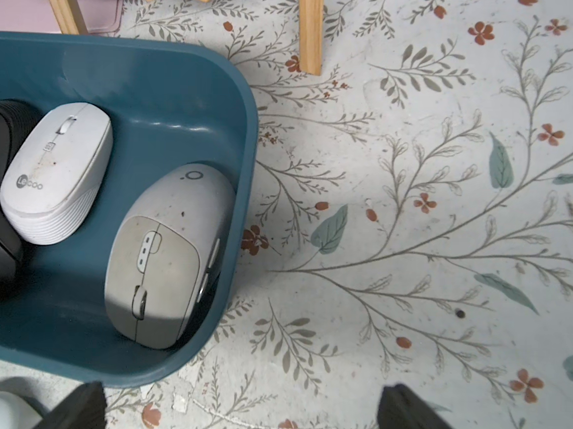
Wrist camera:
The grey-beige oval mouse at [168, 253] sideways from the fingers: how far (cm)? left 4.3 cm
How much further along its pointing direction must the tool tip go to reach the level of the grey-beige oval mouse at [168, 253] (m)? 0.088 m
